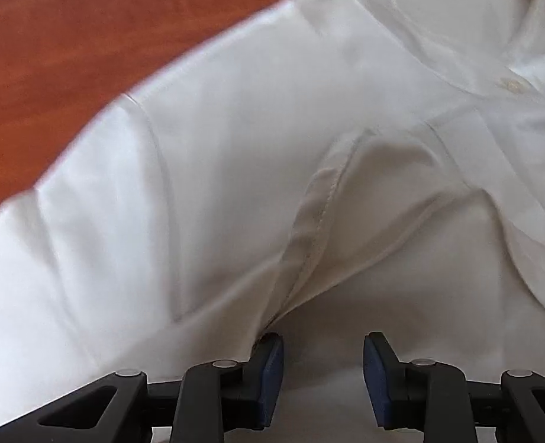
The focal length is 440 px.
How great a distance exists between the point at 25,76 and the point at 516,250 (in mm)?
281

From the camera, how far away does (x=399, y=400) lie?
0.094 meters

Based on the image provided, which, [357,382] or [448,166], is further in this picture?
[448,166]

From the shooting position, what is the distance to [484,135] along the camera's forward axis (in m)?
0.212

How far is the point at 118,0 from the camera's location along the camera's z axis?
250 millimetres

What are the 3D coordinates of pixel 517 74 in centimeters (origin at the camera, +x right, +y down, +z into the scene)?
(14.5, -9.1, 22.9)

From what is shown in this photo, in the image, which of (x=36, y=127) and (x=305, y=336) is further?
(x=36, y=127)

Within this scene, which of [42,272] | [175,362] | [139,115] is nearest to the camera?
[175,362]

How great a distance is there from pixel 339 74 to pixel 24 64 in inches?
7.48

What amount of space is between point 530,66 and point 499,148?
3.04 inches

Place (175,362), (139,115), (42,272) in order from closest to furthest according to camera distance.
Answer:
(175,362)
(42,272)
(139,115)

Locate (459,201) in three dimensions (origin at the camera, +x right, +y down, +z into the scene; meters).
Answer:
(0.081, -0.009, 0.181)

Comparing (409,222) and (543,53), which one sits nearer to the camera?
(409,222)

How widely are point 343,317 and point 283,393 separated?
3.7 centimetres

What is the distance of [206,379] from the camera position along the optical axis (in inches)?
3.71

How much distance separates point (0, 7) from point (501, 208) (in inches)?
13.87

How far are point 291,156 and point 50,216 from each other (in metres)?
0.117

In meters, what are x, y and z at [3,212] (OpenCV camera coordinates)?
(-0.131, -0.006, 0.187)

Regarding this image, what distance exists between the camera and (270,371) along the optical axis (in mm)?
111

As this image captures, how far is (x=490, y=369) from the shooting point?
155 millimetres

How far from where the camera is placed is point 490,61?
0.764 ft

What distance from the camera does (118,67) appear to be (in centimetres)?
22.8

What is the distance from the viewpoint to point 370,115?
0.214m
